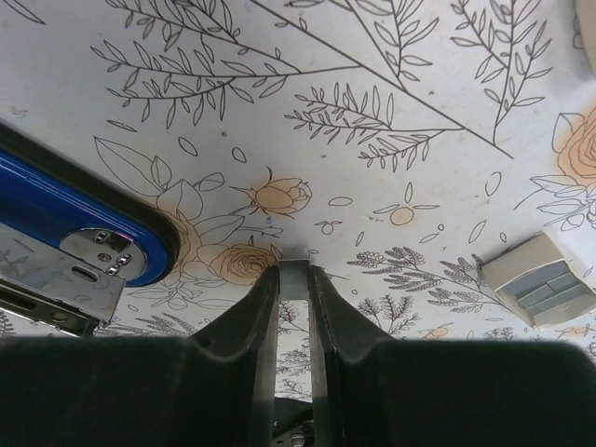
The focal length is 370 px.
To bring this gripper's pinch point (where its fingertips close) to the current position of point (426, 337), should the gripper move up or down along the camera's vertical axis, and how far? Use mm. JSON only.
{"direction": "down", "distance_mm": 44}

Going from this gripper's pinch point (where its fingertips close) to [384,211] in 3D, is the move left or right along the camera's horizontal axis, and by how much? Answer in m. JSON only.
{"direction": "right", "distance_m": 0.033}

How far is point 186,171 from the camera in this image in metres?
0.117

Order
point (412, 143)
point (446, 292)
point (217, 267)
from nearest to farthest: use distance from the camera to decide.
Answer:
1. point (412, 143)
2. point (217, 267)
3. point (446, 292)

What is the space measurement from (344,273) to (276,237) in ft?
0.123

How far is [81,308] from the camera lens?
0.336ft

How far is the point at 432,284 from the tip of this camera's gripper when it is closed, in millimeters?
68

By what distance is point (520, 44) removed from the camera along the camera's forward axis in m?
0.096

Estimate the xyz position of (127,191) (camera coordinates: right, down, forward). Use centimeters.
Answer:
(-5.7, -1.2, 12.1)

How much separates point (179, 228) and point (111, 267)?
27 millimetres

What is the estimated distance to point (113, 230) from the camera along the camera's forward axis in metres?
0.119

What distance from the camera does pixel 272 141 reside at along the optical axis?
111 millimetres

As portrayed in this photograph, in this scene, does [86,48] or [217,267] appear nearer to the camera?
[86,48]

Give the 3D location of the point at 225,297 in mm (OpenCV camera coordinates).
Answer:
(-33, 32, 166)

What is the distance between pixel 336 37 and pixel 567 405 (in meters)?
0.089

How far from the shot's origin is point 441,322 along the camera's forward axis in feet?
0.644

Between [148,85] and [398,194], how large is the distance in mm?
86

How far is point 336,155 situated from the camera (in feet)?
0.382

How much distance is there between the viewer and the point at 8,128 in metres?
0.101

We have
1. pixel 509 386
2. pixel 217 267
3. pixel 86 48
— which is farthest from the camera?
pixel 217 267

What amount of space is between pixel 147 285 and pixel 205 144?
6.5 centimetres

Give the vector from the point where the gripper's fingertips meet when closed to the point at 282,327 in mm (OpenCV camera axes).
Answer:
(-7, 32, 39)

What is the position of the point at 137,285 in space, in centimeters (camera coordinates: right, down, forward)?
(-6.2, 2.2, 14.0)

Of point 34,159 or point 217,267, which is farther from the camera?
point 217,267

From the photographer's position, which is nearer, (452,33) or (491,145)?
(452,33)

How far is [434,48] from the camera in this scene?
95 millimetres

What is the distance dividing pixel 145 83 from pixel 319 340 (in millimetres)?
79
